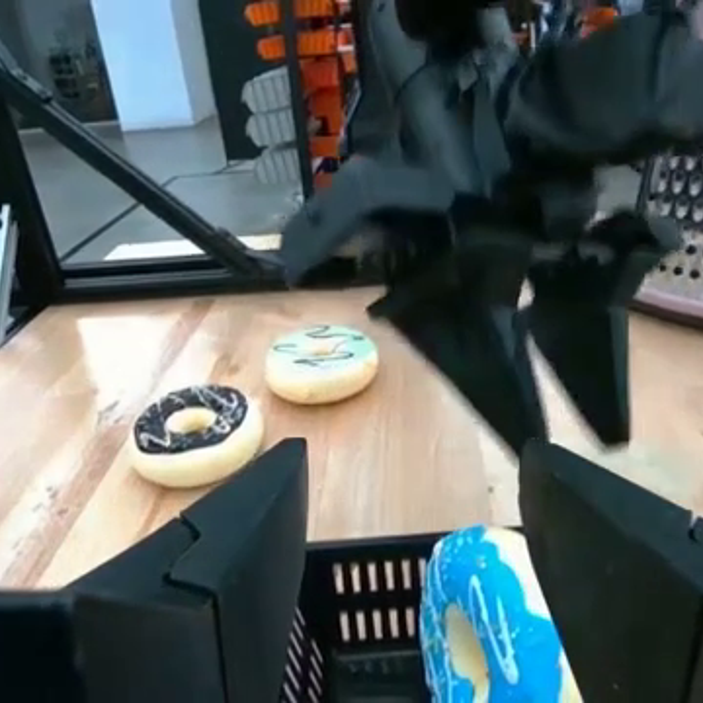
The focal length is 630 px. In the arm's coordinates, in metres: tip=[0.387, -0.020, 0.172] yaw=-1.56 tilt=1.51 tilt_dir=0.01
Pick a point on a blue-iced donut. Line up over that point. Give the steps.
Blue-iced donut: at (493, 653)
Going straight down, the gripper lands: below the image
Gap right in the image ≈ 0.026 m
Gap up in the image ≈ 0.048 m
Image right, in the arm's axes = (cos(yaw), sin(yaw)) = (cos(-1.56), sin(-1.56)) = (0.011, -1.000)
Image up, in the arm's axes = (-sin(yaw), cos(yaw)) = (1.000, 0.011)
Move = gap right * image right + gap up * image up = 0.026 * (0.011, -1.000) + 0.048 * (1.000, 0.011) = (0.048, -0.025) m
Target = tip + move = (0.387, -0.020) + (0.048, -0.025) = (0.435, -0.045) m
Distance to move = sqrt(0.048^2 + (-0.025)^2) = 0.054 m
Lined up before moving (within 0.02 m)? 0.054 >= 0.02, so no
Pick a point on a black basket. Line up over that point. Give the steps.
Black basket: at (354, 651)
Going straight down, the gripper lands: below the image
Gap right in the image ≈ -0.022 m
Gap up in the image ≈ 0.098 m
Image right, in the arm's axes = (cos(yaw), sin(yaw)) = (cos(-1.56), sin(-1.56)) = (0.011, -1.000)
Image up, in the arm's axes = (-sin(yaw), cos(yaw)) = (1.000, 0.011)
Move = gap right * image right + gap up * image up = -0.022 * (0.011, -1.000) + 0.098 * (1.000, 0.011) = (0.098, 0.023) m
Target = tip + move = (0.387, -0.020) + (0.098, 0.023) = (0.485, 0.003) m
Distance to move = sqrt(0.098^2 + 0.023^2) = 0.101 m
Lined up before moving (within 0.02 m)? 0.101 >= 0.02, so no
